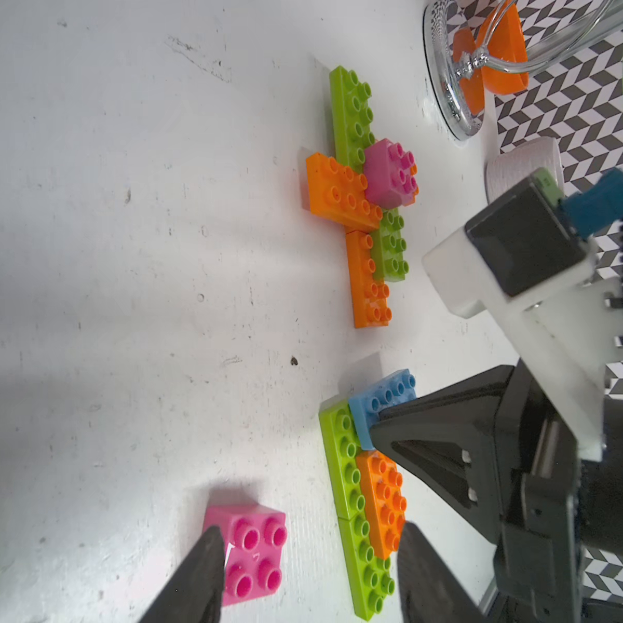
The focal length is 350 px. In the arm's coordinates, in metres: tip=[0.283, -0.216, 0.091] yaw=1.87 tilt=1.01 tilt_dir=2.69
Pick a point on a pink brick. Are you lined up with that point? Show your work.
Pink brick: at (254, 555)
Spot straight below the gripper: (165, 488)
Error right in the image ≈ 0.035 m
Error up in the image ≈ -0.028 m
Image right, in the arm's axes = (cos(yaw), sin(yaw)) = (cos(1.87), sin(1.87)) = (-0.295, 0.956)
Image up, in the arm's axes = (-sin(yaw), cos(yaw)) = (-0.956, -0.295)
Move = error right × image right + error up × image up = 0.035 × (-0.295, 0.956) + (-0.028) × (-0.956, -0.295) = (0.016, 0.042) m
Goal = tip + move = (0.283, -0.216) + (0.016, 0.042) = (0.299, -0.174) m
Distance to move = √(0.016² + 0.042²) = 0.045 m
Lined up (within 0.02 m)? 0.045 ≥ 0.02, so no
